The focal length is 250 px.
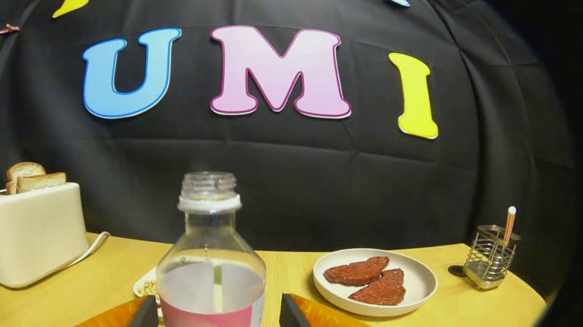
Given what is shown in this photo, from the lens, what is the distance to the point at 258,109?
1.883ft

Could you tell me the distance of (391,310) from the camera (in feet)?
0.745

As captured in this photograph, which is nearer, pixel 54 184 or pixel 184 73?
pixel 54 184

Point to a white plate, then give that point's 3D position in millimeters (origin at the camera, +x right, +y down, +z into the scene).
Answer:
(416, 287), at (210, 198, 302)

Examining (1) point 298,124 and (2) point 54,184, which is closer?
(2) point 54,184

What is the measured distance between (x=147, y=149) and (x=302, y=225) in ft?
1.444

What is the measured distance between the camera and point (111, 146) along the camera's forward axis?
1.711 ft

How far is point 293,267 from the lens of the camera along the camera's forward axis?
1.304ft

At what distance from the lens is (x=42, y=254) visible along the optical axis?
0.675ft

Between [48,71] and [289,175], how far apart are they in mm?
890

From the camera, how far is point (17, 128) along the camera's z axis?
0.457m

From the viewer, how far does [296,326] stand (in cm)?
10.2

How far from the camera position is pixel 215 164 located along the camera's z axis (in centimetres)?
55.8

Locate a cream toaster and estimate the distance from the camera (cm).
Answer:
[29,238], 18.8 cm

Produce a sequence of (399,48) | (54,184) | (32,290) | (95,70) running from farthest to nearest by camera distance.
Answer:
(399,48)
(95,70)
(54,184)
(32,290)

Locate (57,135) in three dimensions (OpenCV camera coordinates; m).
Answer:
(-0.672, -0.133, 0.492)

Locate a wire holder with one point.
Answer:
[490, 258]

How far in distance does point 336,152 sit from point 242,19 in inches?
19.10

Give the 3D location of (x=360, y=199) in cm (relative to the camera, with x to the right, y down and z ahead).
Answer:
(17.9, 9.7, 61.2)

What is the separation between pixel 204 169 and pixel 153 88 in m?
0.283
